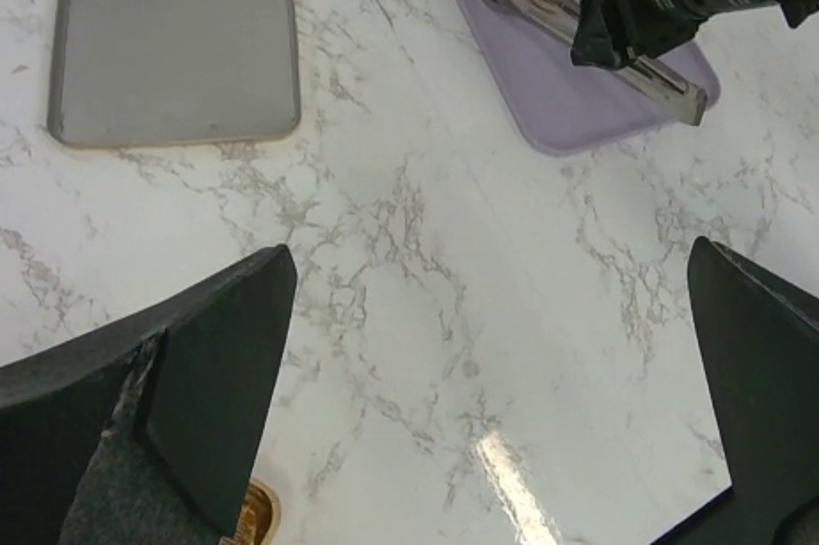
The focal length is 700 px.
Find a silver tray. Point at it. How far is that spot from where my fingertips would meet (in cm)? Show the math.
Where the fingertips would meet: at (487, 259), depth ≈ 14.9 cm
Silver tray: at (174, 45), depth ≈ 57.9 cm
Forward = object depth − fingertip depth = 57.9 − 14.9 = 43.0 cm
Right of the fingertips ≈ -26.6 cm
Down from the fingertips ≈ -12.5 cm
Straight-line distance = √(forward² + right² + down²) = √(43.0² + (-26.6)² + (-12.5)²) = 52.1 cm
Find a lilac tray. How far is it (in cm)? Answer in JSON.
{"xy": [565, 107], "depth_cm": 64.4}
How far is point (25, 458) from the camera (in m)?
0.06
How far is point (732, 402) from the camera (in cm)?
12.2
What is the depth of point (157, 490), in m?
0.09
